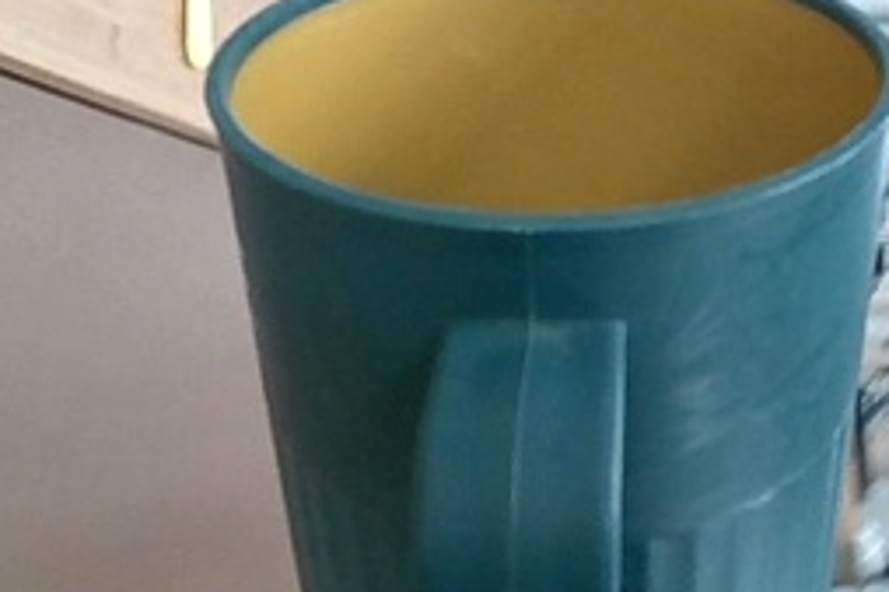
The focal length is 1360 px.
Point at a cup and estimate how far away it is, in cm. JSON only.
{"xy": [467, 401], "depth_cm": 11.8}
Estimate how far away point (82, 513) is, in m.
0.61
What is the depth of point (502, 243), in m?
0.12
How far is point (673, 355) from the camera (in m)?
0.13
